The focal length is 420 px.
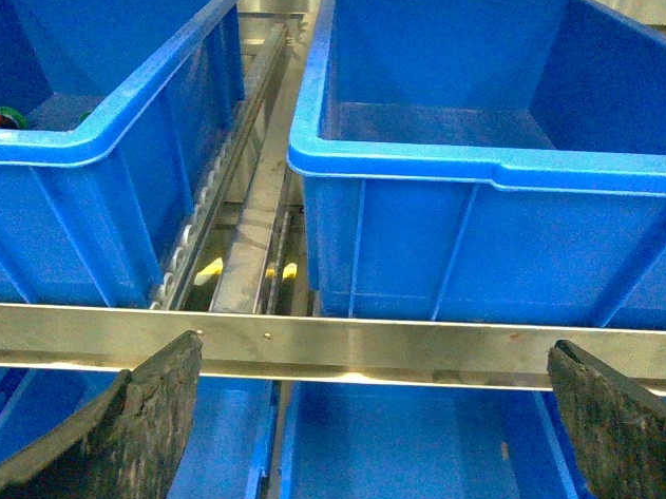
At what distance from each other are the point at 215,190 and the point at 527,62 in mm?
480

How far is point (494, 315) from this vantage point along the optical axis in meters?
0.326

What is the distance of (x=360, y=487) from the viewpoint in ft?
2.396

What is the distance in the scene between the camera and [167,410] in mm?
82

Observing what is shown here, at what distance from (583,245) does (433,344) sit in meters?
0.117

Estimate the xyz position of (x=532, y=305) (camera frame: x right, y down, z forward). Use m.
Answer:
(0.150, 0.042, 0.315)

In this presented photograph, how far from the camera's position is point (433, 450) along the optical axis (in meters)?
0.788

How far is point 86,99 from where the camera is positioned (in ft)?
2.143

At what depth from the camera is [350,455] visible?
2.531 ft

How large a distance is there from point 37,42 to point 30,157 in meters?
0.533

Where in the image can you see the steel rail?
(343,346)

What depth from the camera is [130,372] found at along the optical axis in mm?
81

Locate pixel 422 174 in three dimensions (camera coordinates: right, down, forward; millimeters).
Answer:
(48, -40, 224)

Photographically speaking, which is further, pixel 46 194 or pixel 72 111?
pixel 72 111

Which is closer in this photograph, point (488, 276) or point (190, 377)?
point (190, 377)

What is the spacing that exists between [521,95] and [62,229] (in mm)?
637

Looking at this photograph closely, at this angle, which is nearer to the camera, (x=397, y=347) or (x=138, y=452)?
(x=138, y=452)

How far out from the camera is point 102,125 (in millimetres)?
247
